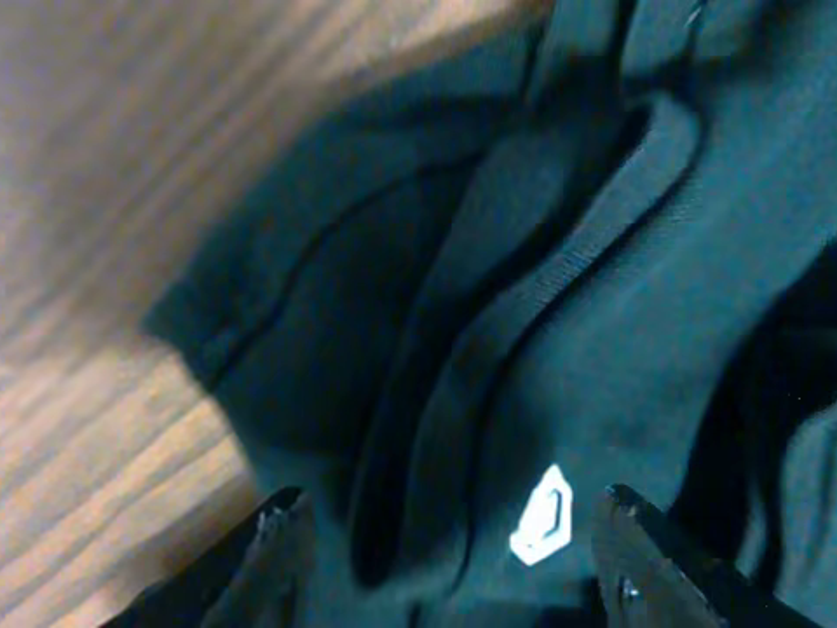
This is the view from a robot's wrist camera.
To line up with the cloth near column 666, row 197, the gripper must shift right.
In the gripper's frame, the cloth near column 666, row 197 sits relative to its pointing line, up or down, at 4cm up.
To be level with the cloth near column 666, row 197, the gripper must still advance 4cm.
